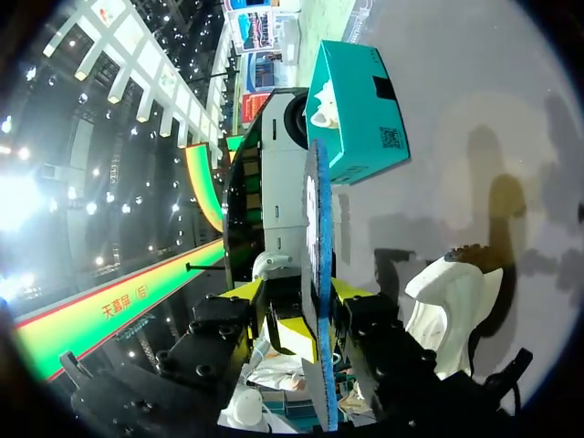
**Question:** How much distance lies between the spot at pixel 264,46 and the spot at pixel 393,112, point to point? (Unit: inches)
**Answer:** roughly 305.7 in

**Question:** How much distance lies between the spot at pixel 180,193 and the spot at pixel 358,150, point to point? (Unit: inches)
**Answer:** roughly 293.2 in

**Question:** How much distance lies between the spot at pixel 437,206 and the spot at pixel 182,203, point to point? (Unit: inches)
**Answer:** roughly 298.2 in

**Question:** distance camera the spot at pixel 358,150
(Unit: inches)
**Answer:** roughly 12.1 in

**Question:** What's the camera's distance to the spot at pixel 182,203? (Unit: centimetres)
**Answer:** roughly 636.3 cm

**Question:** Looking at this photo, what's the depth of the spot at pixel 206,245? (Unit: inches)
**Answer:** roughly 263.3 in

